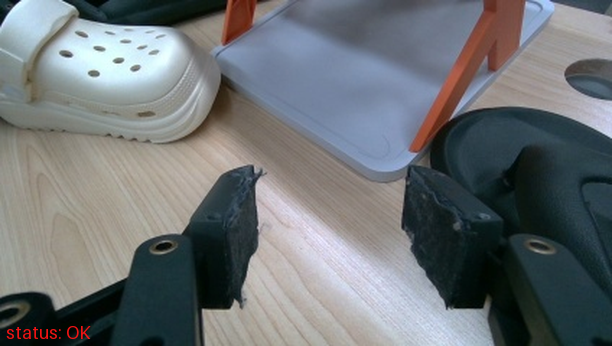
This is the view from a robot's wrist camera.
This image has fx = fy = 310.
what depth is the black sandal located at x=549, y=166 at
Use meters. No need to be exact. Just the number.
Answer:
0.15
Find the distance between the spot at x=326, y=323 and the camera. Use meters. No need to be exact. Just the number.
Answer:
0.18
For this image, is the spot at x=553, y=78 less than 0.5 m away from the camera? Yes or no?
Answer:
yes
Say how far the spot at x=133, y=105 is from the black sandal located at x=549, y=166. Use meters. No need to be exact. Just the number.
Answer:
0.27
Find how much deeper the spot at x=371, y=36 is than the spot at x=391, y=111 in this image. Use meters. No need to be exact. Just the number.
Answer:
0.06
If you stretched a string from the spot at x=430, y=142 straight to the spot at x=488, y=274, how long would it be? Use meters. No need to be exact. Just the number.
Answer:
0.16
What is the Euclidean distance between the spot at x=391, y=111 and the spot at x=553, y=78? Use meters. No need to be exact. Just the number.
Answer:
0.14
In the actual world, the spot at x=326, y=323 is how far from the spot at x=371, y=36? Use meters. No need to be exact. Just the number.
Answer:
0.26
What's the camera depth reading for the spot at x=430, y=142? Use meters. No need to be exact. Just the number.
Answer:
0.22
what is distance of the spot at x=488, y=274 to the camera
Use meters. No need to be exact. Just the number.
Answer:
0.07
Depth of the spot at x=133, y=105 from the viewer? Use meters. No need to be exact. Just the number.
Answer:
0.25
